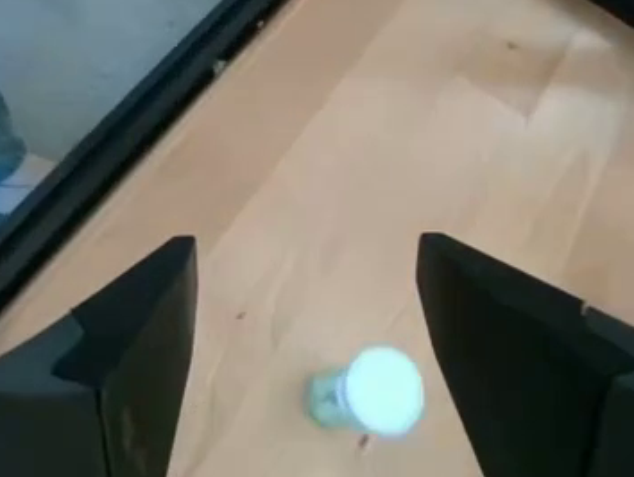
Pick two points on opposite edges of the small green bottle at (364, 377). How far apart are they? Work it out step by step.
Physical span ≈ 2.5 cm
Edges: (364, 348), (364, 433)
Apparent span = 433 − 348 = 85 px
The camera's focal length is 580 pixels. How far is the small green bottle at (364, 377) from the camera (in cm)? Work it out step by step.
Depth = focal length × physical span / apparent span = 580 × 2.5 / 85 = 17.1 cm
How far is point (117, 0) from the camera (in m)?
1.28
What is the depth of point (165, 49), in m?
1.24
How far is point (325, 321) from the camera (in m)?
0.25
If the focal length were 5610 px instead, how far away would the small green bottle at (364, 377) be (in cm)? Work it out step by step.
Depth = focal length × physical span / apparent span = 5610 × 2.5 / 85 = 165.0 cm
